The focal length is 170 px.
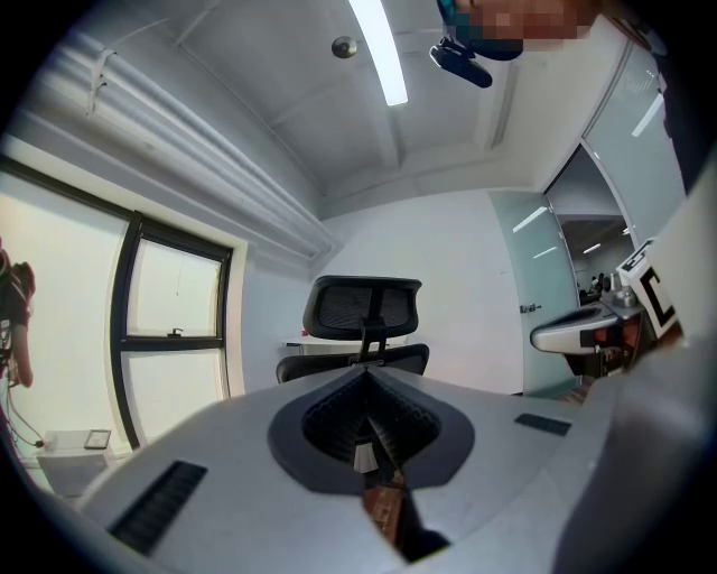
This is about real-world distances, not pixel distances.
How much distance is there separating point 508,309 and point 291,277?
7.915ft

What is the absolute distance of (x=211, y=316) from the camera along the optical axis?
3.971ft

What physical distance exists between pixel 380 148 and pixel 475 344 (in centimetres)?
259.7

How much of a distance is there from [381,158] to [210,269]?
8.405 ft

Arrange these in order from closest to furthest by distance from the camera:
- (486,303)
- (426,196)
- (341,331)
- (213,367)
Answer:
(341,331) → (213,367) → (486,303) → (426,196)

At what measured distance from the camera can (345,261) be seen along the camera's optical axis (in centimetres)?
211.1

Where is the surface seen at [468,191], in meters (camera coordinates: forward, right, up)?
(1.717, 1.325, 1.160)

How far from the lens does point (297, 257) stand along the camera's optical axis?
2.072 meters

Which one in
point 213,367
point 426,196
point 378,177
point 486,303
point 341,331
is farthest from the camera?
point 378,177

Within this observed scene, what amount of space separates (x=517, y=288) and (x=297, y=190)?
281.8 centimetres

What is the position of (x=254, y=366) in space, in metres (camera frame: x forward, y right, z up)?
(1.237, -0.920, -0.702)

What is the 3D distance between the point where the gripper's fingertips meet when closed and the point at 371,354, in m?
0.334

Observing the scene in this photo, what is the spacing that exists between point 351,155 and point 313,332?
2.532 m

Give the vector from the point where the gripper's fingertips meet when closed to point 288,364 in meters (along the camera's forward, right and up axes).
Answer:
(0.313, -0.210, -0.169)

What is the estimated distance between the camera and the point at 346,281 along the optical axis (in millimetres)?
365

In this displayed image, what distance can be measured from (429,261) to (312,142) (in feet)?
6.843

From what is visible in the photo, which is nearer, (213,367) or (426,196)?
(213,367)

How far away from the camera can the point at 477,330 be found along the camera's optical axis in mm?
1488

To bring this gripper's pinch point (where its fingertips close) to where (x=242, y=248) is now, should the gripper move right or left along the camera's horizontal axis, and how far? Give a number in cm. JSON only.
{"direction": "left", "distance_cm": 110.9}

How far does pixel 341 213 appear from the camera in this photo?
230.8 centimetres

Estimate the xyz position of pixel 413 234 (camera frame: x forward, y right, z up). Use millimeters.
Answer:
(1877, 614, 587)

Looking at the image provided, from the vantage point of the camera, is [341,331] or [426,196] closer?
[341,331]

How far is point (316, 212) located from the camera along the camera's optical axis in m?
2.344

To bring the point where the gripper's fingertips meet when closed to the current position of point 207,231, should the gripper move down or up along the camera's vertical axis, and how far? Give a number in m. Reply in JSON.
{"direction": "up", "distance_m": 0.494}

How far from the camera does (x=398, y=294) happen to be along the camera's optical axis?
470 millimetres

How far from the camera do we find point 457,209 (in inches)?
68.56

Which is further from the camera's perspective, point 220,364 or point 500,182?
point 500,182
